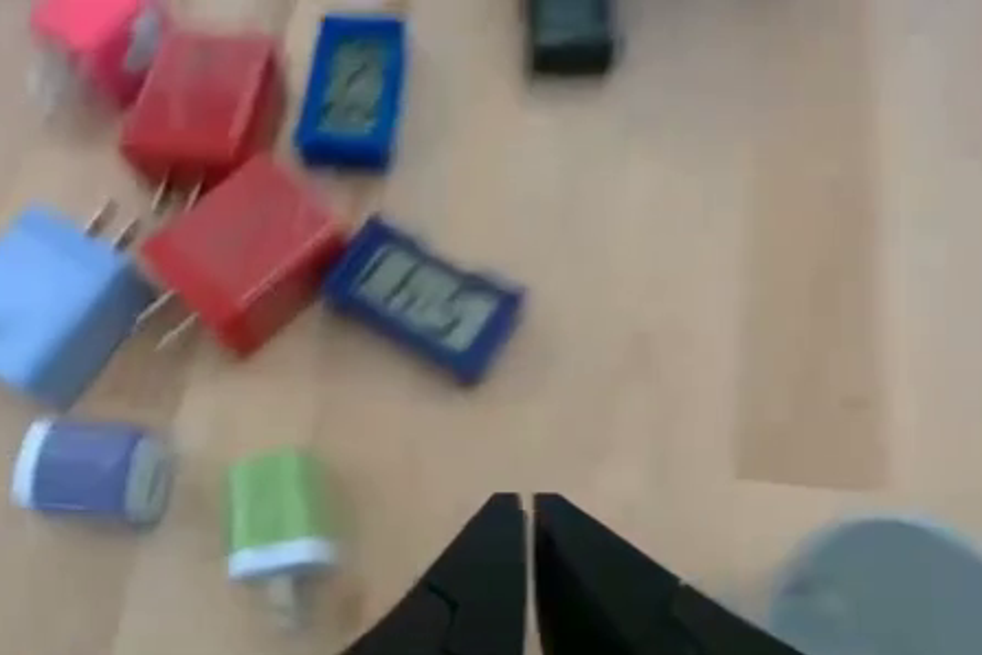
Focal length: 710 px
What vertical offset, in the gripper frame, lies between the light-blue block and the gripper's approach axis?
Up by 0.3 cm.

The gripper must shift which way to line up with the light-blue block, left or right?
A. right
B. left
B. left

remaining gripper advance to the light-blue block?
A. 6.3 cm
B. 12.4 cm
B. 12.4 cm

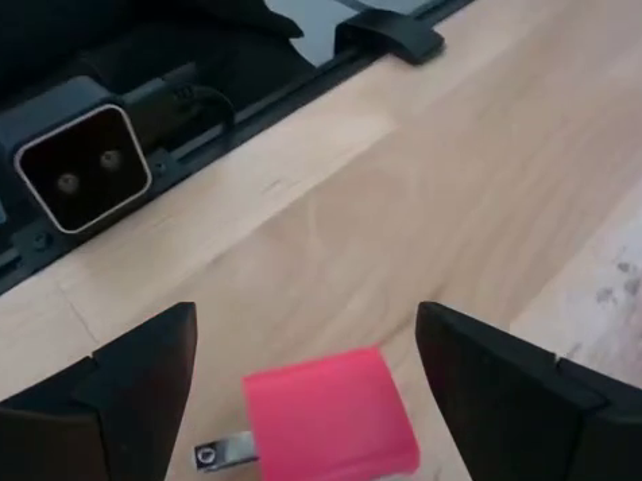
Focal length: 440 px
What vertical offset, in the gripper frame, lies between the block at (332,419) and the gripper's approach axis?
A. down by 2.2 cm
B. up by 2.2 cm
A. down by 2.2 cm

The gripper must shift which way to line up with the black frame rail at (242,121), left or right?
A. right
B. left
B. left

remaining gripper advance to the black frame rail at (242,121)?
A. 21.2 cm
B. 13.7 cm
B. 13.7 cm

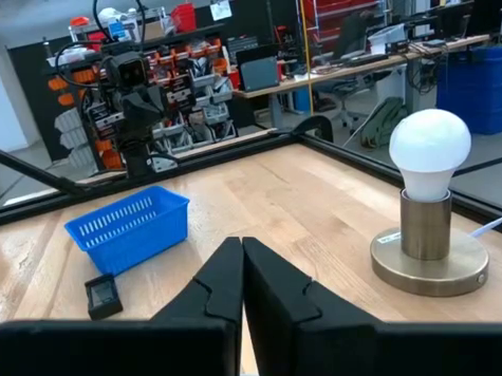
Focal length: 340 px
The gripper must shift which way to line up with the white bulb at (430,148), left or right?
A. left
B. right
B. right

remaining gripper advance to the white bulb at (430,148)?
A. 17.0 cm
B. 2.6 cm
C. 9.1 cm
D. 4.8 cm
A. 17.0 cm

